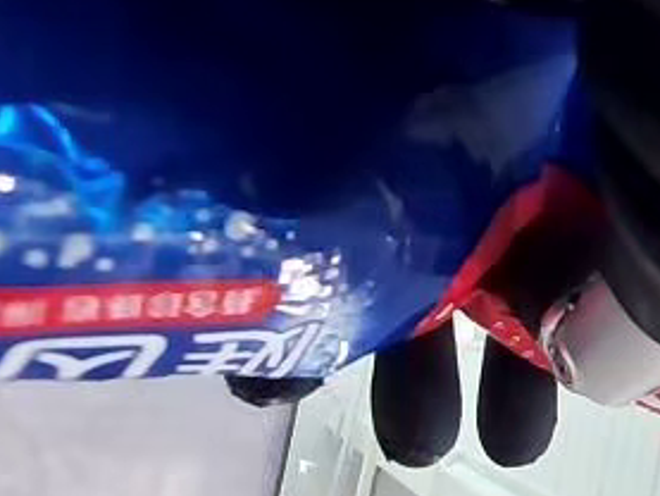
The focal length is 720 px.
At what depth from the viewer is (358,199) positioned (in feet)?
0.270

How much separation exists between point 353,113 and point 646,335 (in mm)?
45

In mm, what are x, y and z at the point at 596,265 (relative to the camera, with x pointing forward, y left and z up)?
(92, -35, -2)

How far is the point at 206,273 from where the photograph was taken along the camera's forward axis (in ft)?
0.244

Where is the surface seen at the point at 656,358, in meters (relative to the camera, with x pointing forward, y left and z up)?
(0.087, -0.042, -0.015)

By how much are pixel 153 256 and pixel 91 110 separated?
0.013 meters

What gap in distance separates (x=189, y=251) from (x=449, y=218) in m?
0.035

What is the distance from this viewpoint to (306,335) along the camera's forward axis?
86mm

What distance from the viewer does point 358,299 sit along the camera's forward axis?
88 mm

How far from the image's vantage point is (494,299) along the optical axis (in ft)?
0.359

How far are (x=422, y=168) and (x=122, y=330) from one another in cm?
3.7

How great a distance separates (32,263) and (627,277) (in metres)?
0.060

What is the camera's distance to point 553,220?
0.100 meters

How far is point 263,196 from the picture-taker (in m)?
0.074

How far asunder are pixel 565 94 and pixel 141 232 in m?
0.057

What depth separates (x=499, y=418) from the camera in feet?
0.458

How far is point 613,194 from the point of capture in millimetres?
72

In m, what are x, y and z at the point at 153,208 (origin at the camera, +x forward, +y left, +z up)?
(0.068, 0.014, 0.003)
